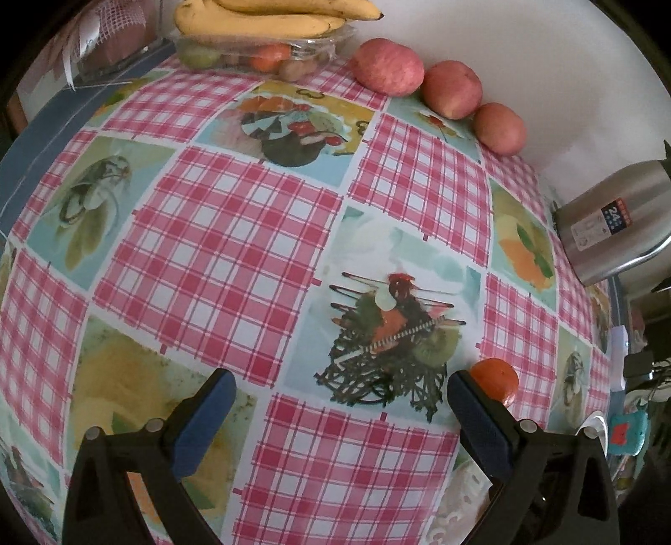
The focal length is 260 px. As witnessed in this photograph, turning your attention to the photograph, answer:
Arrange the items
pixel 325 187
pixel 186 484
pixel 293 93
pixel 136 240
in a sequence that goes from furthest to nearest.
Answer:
pixel 293 93 → pixel 325 187 → pixel 136 240 → pixel 186 484

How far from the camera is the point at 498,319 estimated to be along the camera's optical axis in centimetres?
17.1

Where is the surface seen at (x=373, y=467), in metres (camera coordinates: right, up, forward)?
(0.019, -0.097, 0.121)

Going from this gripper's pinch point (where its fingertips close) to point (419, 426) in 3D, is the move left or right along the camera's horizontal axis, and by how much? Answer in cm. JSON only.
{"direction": "right", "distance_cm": 4.7}

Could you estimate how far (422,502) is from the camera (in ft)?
0.397

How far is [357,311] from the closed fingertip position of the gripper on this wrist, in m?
0.030

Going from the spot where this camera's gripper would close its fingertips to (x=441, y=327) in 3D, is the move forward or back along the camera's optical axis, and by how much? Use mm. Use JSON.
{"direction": "forward", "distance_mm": 24}

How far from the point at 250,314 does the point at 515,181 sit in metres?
0.322

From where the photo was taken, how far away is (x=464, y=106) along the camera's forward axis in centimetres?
20.9

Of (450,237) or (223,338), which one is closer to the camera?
(223,338)

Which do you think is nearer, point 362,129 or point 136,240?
point 136,240

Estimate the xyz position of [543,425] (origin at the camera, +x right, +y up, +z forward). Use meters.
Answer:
(0.192, -0.123, 0.163)

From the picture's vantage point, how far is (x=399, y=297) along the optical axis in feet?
0.499

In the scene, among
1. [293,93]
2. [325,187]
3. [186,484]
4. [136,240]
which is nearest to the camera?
[186,484]

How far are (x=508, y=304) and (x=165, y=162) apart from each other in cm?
28.2

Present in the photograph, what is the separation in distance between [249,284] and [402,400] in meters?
0.107

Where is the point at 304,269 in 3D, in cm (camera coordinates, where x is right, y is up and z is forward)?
(-2.0, 1.4, 14.1)

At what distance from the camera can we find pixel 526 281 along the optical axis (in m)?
0.193

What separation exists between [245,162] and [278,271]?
0.267ft

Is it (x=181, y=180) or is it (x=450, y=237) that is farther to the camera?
(x=450, y=237)

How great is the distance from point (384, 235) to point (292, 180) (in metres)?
0.069

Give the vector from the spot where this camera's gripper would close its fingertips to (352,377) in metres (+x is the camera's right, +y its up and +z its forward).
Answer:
(0.007, -0.009, 0.002)

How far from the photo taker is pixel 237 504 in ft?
0.313

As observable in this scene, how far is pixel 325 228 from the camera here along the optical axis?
0.150 m

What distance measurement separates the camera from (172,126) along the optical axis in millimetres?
138

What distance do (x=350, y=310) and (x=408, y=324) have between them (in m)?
0.037

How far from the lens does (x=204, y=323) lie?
0.388 feet
